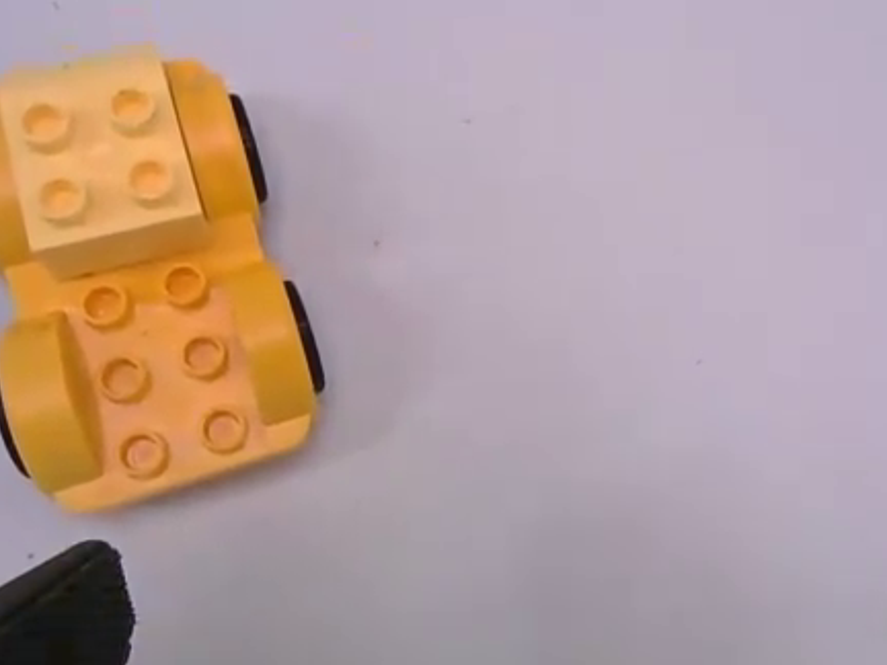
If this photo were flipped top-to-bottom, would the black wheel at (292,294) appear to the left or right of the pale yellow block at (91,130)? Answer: right
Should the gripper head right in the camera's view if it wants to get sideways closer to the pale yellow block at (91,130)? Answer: no
